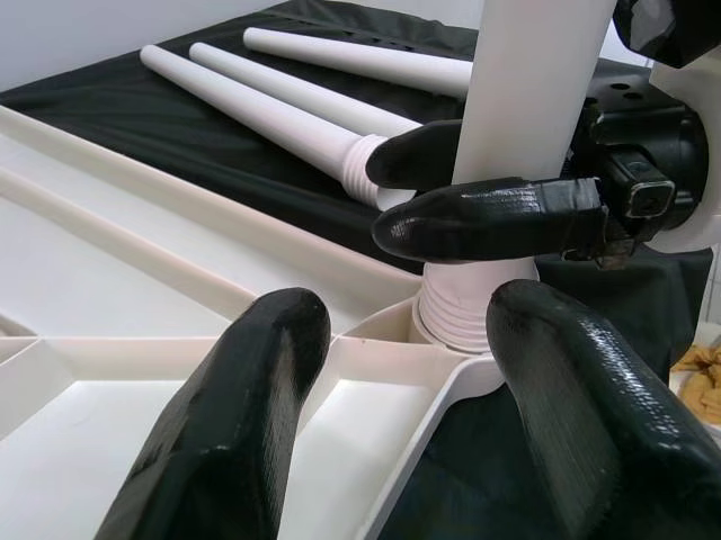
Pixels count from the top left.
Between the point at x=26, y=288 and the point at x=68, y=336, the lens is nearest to the point at x=68, y=336.
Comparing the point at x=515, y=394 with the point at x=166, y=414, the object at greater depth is the point at x=515, y=394.
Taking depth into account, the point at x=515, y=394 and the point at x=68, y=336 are 0.196m apart.
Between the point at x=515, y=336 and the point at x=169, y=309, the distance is 0.180m.
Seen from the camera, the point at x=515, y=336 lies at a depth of 0.087m.
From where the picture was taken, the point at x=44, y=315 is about 0.219m away.
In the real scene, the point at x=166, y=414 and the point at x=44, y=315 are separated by 0.200m, point to point.
